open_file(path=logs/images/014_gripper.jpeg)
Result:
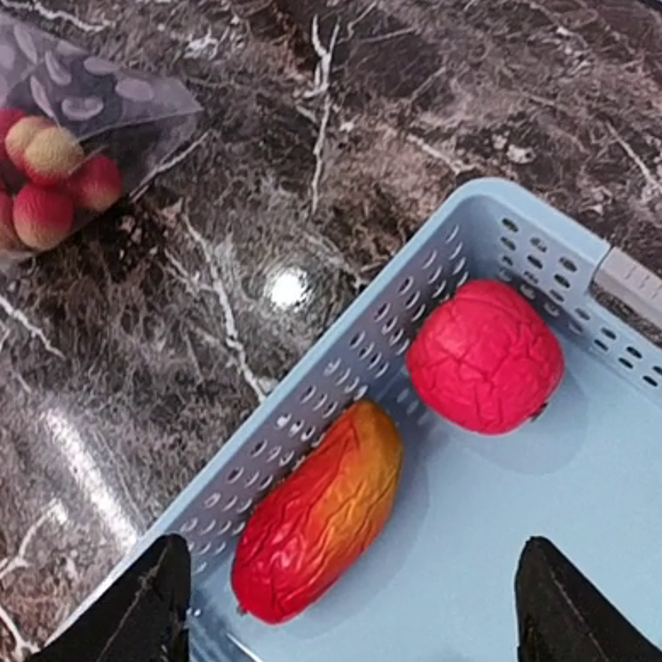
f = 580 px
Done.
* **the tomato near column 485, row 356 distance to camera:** 22.8cm
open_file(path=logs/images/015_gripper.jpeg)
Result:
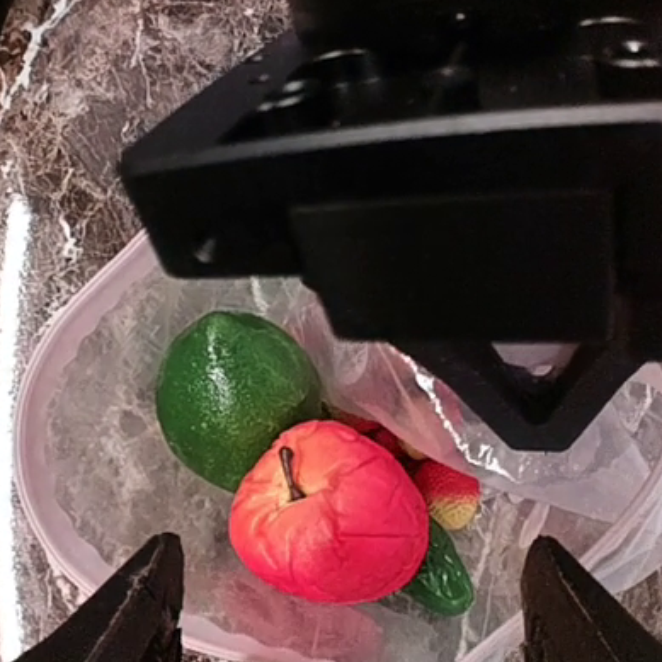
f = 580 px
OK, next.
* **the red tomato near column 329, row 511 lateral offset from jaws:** 0.8cm to the left
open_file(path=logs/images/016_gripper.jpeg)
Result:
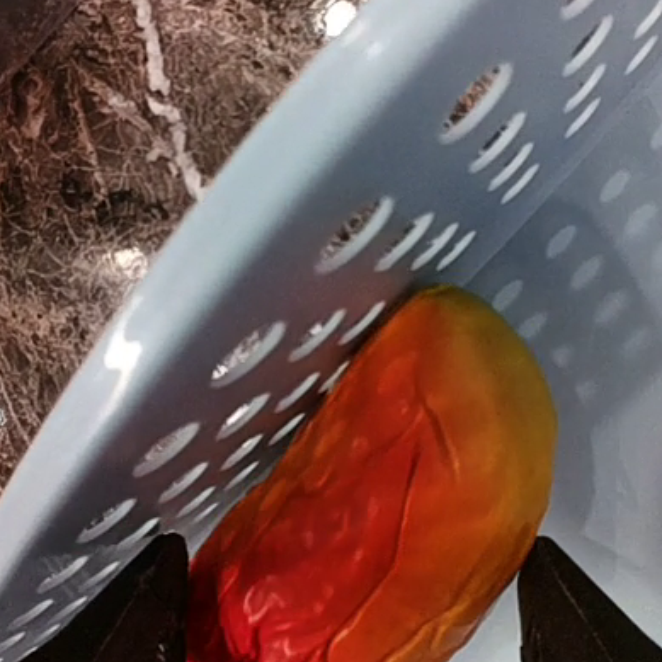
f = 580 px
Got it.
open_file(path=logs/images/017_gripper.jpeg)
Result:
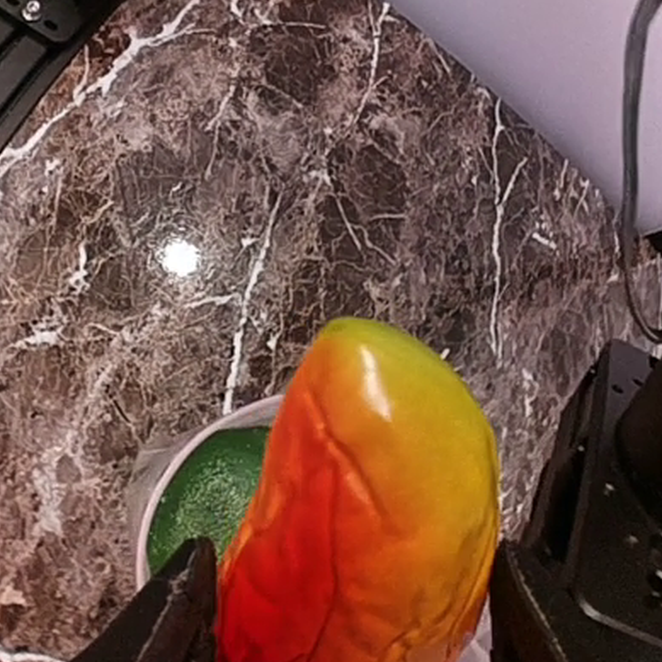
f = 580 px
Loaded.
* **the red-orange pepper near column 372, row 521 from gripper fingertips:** 2.5cm
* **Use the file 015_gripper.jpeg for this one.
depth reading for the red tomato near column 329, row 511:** 17.7cm
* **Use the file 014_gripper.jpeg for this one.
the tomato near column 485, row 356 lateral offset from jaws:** 5.3cm to the right
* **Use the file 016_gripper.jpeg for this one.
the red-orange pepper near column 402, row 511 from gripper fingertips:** 2.8cm
